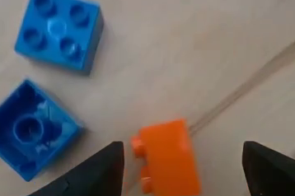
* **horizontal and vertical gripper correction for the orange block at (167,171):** 5 mm left; 13 mm down
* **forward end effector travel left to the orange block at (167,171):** 8 mm
